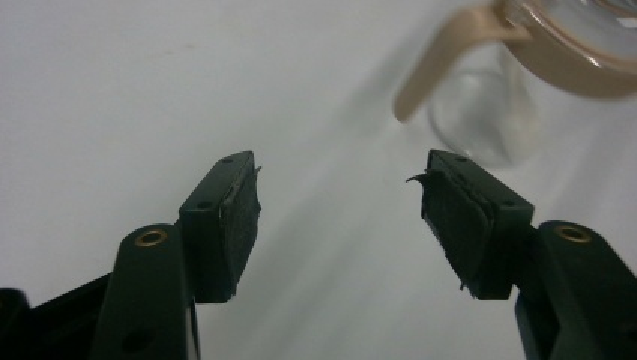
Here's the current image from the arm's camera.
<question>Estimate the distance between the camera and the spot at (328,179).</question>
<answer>Relative to the camera, the spot at (328,179) sits at a depth of 0.189 m.</answer>
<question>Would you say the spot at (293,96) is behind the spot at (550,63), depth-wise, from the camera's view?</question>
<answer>yes</answer>
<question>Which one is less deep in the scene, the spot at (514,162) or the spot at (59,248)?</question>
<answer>Of the spot at (514,162) and the spot at (59,248), the one in front from the camera's view is the spot at (59,248).</answer>
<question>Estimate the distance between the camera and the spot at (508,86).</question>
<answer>The depth at the spot at (508,86) is 0.227 m.</answer>
